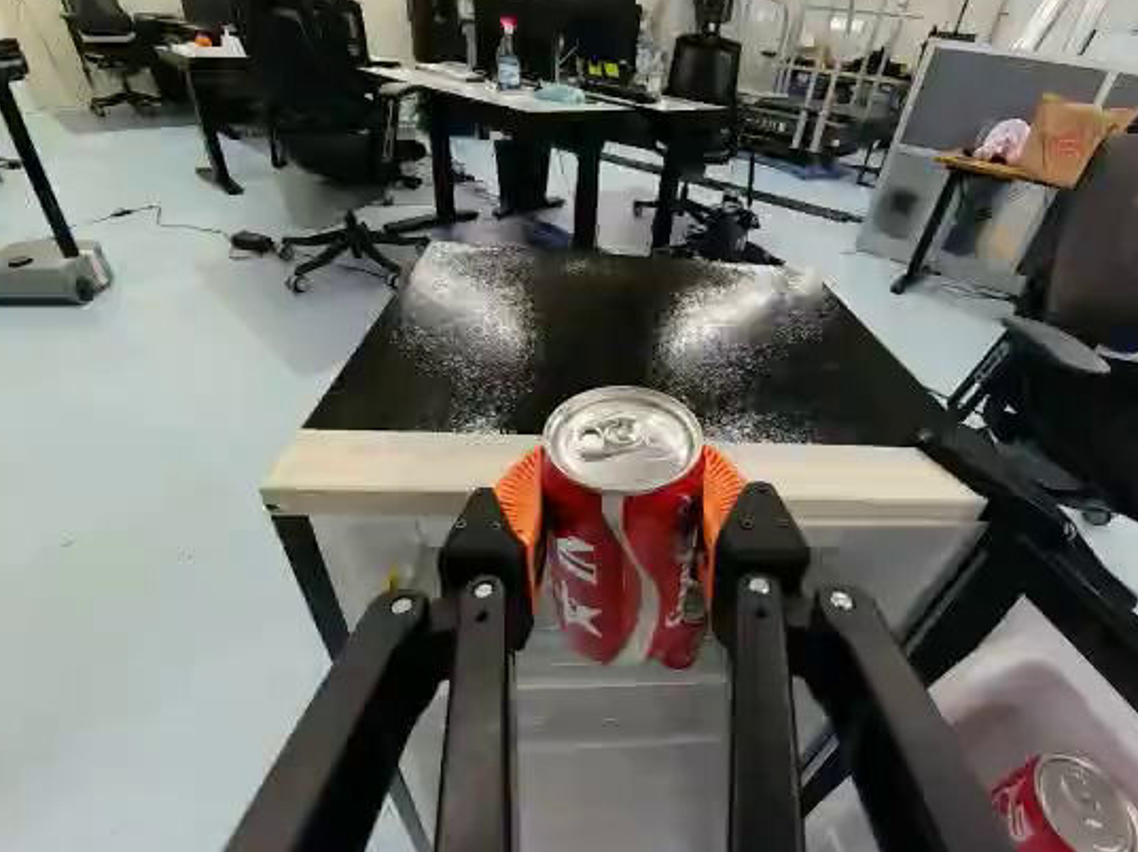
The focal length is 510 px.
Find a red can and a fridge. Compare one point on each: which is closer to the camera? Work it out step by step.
Red can: at (624, 554), depth ≈ 17.6 cm
Fridge: at (583, 329), depth ≈ 44.4 cm
Comparison: 17.6 < 44.4
Answer: red can
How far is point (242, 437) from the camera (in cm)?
138.3
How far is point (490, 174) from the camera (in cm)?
395.9
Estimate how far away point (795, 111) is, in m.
5.233
